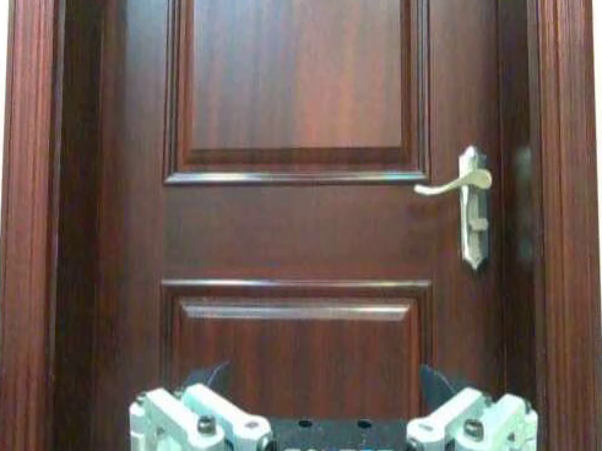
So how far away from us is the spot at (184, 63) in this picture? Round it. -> 69 centimeters
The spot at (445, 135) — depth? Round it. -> 64 centimeters
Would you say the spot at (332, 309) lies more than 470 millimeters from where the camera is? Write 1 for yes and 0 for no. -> 1
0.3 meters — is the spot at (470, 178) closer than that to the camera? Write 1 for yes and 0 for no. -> 0
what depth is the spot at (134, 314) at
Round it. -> 66 centimeters
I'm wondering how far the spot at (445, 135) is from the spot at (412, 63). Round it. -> 11 centimeters
